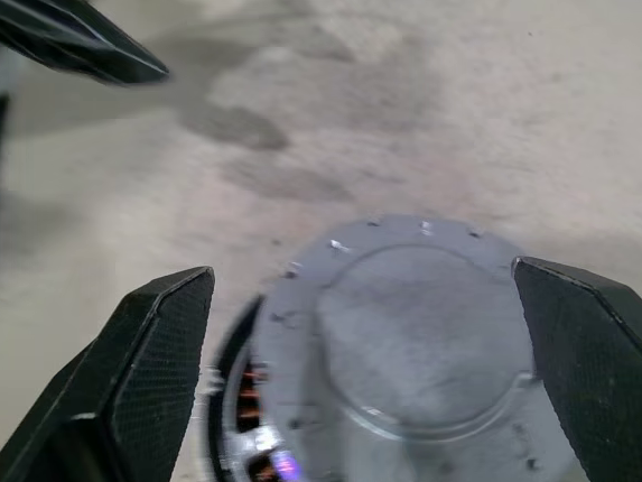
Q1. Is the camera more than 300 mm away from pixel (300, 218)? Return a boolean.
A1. False

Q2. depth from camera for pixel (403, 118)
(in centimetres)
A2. 22.8

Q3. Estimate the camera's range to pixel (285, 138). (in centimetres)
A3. 23.0

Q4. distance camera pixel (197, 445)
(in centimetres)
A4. 14.8

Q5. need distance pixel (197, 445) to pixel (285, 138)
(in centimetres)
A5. 14.9

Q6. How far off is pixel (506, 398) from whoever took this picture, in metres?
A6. 0.107

